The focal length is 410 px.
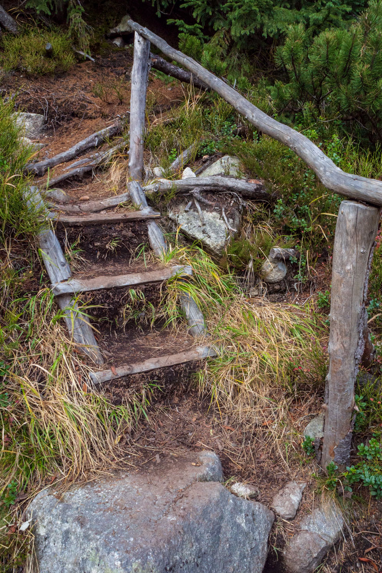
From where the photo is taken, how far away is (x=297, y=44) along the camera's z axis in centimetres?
396

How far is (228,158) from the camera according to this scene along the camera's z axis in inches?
183

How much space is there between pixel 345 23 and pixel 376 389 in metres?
4.16

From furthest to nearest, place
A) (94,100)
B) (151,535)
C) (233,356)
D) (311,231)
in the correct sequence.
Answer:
(94,100)
(311,231)
(233,356)
(151,535)

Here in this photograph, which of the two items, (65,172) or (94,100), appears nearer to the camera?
(65,172)

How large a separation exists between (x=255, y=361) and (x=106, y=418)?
120cm

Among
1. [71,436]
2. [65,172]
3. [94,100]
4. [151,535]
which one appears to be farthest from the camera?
[94,100]

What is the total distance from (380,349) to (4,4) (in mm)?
7360

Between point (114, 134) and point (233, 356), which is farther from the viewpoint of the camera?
point (114, 134)

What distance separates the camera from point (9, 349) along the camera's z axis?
273 centimetres

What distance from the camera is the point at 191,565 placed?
216 centimetres

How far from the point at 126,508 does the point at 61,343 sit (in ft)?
3.90

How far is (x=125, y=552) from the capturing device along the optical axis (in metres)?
2.07

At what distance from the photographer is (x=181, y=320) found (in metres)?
3.54

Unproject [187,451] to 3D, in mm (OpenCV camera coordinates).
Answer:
(-24, 1127, 2787)

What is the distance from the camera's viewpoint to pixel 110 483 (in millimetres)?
2453

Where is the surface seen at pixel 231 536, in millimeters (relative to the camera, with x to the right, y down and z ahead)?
(235, 1442, 2363)

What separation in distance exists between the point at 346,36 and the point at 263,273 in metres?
2.29

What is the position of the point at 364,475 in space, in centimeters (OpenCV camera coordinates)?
(105, 115, 249)

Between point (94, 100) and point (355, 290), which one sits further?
point (94, 100)

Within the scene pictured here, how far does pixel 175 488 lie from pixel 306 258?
245 centimetres

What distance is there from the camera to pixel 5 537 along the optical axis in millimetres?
2217

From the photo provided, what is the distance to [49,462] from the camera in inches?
98.9
